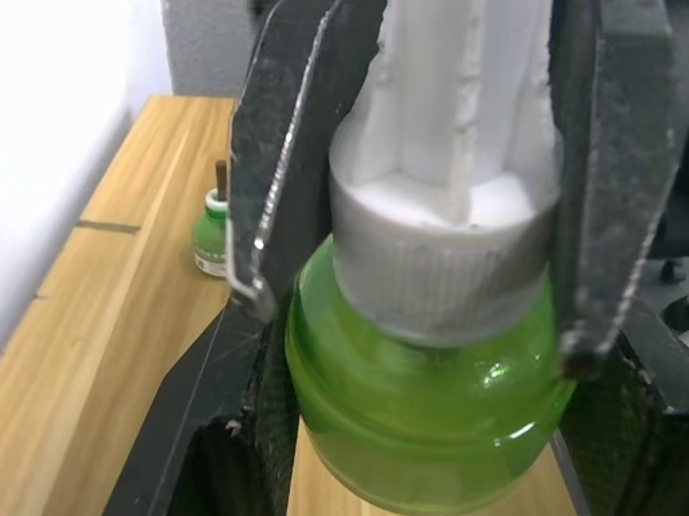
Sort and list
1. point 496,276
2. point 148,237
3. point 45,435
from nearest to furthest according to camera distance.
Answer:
point 496,276, point 45,435, point 148,237

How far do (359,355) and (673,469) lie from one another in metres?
0.039

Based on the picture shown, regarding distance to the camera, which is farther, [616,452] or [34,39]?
[34,39]

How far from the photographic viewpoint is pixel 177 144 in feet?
1.552

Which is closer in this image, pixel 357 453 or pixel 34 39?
pixel 357 453

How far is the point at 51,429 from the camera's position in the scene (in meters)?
0.267

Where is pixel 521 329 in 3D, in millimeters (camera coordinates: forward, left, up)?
(65, -22, -9)

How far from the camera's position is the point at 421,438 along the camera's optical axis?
0.065 metres

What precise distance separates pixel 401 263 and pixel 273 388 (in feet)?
0.083

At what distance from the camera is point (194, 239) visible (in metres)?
0.341

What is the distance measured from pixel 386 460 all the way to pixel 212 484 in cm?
2.1

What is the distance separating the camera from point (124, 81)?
20.26 inches

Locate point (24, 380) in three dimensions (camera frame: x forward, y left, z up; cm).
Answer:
(28.5, 16.5, -6.3)

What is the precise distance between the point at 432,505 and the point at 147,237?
0.340 metres

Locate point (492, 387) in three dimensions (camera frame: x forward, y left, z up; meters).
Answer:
(0.064, -0.018, -0.016)

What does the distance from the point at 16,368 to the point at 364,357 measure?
0.951ft

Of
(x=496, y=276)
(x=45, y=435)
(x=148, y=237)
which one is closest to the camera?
(x=496, y=276)

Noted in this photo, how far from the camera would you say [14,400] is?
0.276 metres

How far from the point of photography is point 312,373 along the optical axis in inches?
2.71

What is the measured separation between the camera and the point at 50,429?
26.7cm

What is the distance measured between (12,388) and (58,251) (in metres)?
0.137

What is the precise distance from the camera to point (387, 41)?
0.050 meters
